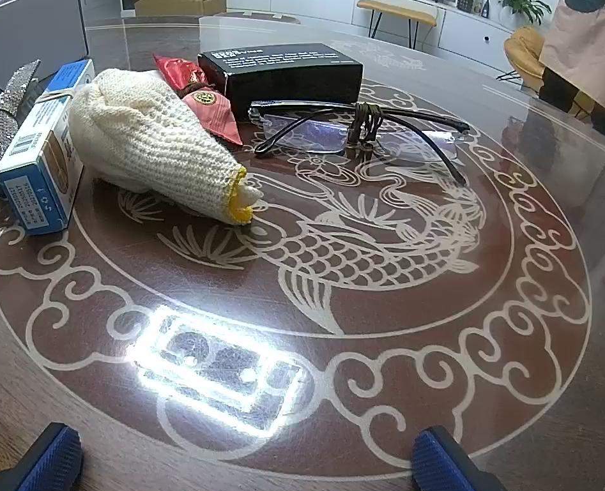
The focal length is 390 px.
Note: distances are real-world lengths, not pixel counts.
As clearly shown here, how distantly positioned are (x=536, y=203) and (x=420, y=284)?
138mm

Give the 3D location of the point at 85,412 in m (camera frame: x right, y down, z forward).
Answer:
(-0.071, 0.053, 0.106)

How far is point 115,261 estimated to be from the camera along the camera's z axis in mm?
155

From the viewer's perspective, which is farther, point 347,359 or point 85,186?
point 85,186

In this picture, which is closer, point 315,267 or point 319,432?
point 319,432

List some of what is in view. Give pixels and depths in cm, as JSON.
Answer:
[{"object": "glove", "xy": [161, 151], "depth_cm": 15.1}]

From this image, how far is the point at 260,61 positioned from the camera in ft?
0.826

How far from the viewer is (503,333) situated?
152 mm

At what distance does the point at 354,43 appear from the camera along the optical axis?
45.0 cm

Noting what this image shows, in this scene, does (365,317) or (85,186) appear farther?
(85,186)

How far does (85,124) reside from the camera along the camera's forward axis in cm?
15.1

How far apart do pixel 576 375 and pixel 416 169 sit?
0.148 metres

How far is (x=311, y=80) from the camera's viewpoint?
10.35 inches

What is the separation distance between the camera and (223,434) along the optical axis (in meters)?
0.109

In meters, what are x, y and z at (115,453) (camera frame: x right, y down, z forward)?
(-0.056, 0.063, 0.098)

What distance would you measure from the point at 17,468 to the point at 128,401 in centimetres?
4.9

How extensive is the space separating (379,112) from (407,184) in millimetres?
52

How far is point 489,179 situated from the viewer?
0.243 meters
